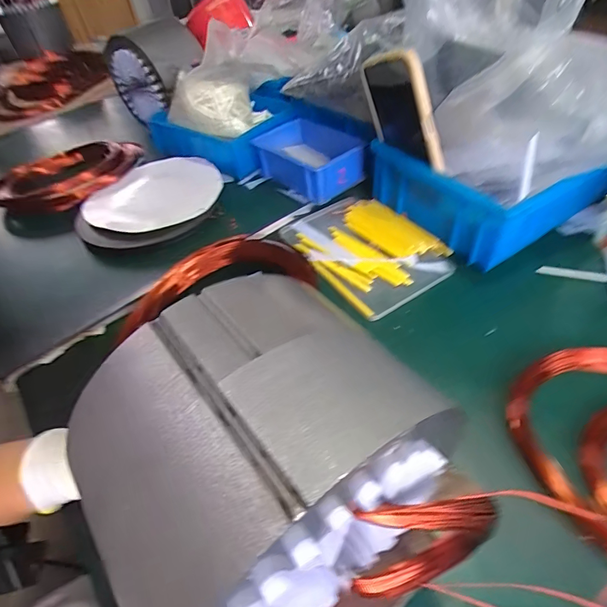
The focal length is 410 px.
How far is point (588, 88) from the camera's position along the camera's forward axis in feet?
1.16

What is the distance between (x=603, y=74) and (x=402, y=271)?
251 mm

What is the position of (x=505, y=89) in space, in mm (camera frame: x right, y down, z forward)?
(191, -202, 384)

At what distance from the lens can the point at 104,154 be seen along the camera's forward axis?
26.54 inches

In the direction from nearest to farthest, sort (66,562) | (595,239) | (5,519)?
1. (5,519)
2. (595,239)
3. (66,562)

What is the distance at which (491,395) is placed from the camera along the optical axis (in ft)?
1.13

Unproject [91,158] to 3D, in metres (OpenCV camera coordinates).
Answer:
(-0.366, -0.249, 0.699)

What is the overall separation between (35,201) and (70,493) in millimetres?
471

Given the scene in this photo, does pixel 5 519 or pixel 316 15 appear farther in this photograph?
pixel 316 15

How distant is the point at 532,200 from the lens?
15.15 inches

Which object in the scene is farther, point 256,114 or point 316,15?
point 316,15

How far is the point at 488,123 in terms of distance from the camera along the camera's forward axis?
41.2 centimetres

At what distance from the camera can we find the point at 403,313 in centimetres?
41.2

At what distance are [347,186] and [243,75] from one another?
26.1cm

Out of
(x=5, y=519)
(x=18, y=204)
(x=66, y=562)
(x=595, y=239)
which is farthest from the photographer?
(x=18, y=204)

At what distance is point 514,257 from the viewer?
45.6 centimetres

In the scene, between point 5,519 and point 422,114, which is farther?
point 422,114

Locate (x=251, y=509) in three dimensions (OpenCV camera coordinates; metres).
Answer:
(-0.015, 0.059, 0.115)

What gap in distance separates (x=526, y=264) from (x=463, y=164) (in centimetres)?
13.1

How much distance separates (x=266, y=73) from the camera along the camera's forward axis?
2.094 feet

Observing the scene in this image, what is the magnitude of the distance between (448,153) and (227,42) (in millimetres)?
368

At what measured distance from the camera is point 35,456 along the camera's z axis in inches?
11.73

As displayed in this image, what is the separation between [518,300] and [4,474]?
1.541 feet
